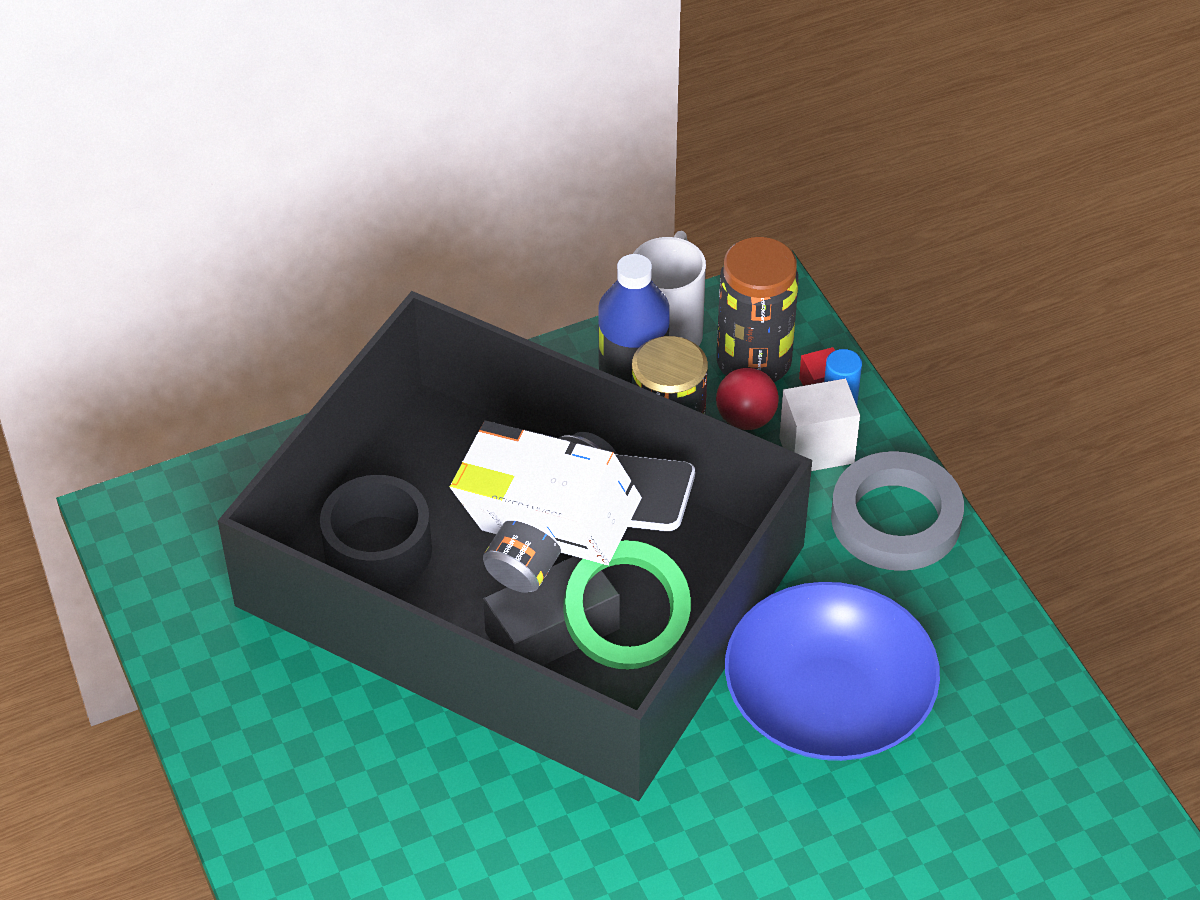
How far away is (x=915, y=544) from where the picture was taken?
214.0 centimetres

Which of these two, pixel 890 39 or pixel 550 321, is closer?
pixel 550 321

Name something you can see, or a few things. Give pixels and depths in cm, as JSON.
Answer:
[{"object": "ball", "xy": [747, 398], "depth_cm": 221.3}]

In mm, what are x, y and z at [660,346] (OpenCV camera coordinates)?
(53, -91, 2157)

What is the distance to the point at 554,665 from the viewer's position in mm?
2086

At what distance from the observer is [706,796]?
78.98 inches

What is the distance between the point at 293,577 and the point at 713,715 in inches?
14.49

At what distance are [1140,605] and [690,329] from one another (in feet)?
3.336

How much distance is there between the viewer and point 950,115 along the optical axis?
3.628 meters

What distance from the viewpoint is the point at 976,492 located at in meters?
3.174

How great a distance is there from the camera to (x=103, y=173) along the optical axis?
233.5cm

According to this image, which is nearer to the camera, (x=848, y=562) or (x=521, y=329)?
(x=848, y=562)

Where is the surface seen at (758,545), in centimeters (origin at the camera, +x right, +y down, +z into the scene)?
(13.1, 7.9, 202.7)

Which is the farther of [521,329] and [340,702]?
[521,329]

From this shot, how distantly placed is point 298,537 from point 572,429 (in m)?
0.263

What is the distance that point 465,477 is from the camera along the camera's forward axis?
202.9 cm

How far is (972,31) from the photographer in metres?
3.747

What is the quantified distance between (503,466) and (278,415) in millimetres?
723
